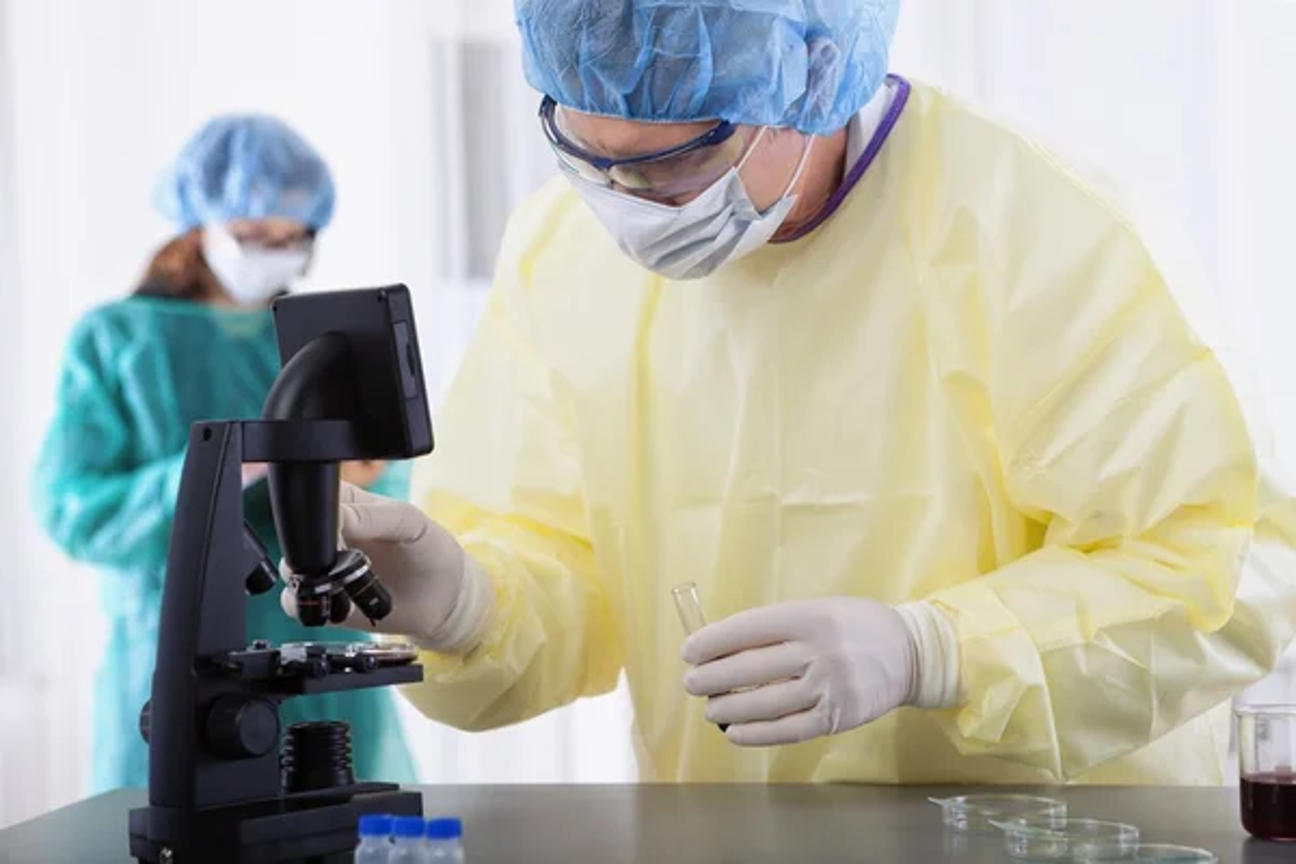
the blue surgical cap seen at x=247, y=176 measured length:
0.22 metres
the blurred background figure seen at x=176, y=387 z distance from camera:
3.29 metres
the glass test tube seen at x=692, y=614 real-world length:
0.11 metres
estimated width of the blurred background figure seen at x=176, y=387:
0.45 metres
range the safety glasses seen at x=649, y=167 to the blurred background figure seen at x=176, y=387:
1.51 metres
distant one of the blue surgical cap seen at x=247, y=176, the safety glasses seen at x=649, y=167:
the blue surgical cap
